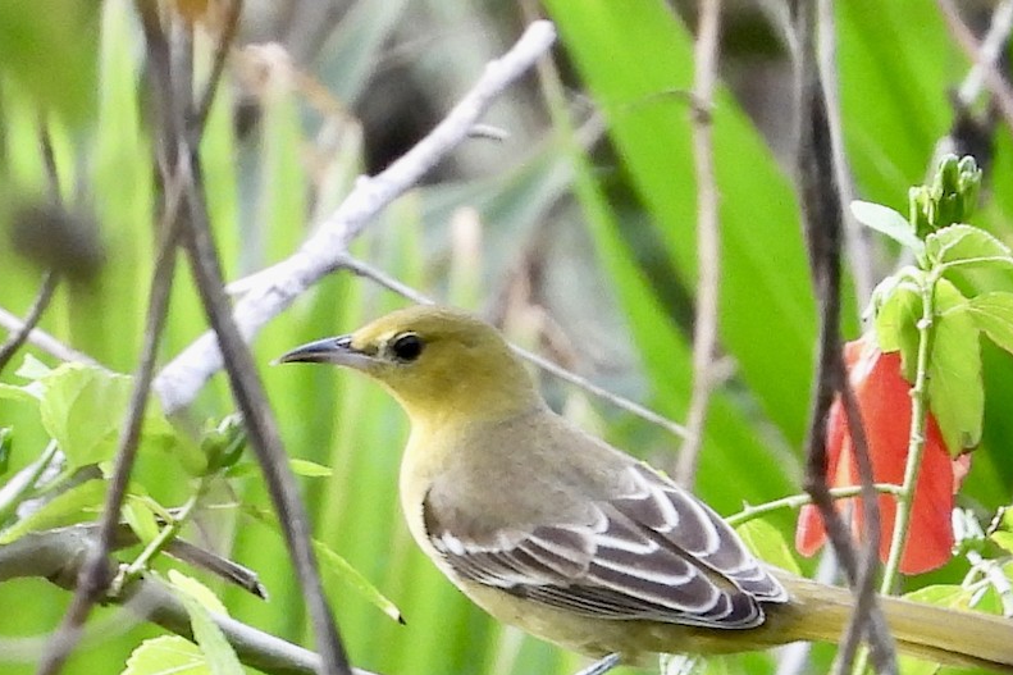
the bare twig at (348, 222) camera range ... 599 millimeters.
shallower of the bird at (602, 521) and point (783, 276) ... The bird at (602, 521).
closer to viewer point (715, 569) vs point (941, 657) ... Point (941, 657).
